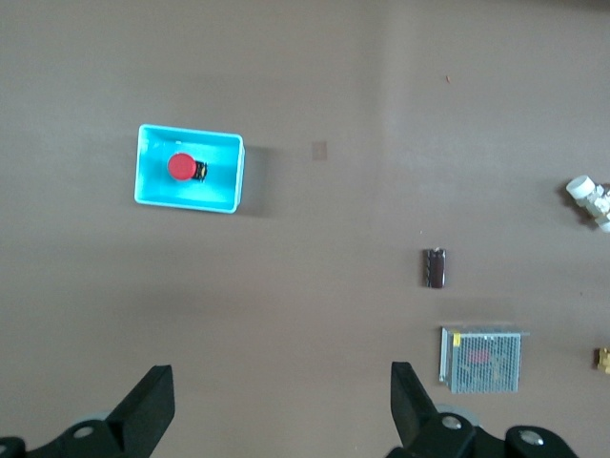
Query: Give me the side offset to the red button, measured from the fingertips.
Result: Left: 16.7cm
Query: Up or down in my own frame, to aim at the red button?
Result: Up
Query: the depth at the red button?
Result: 51.4cm
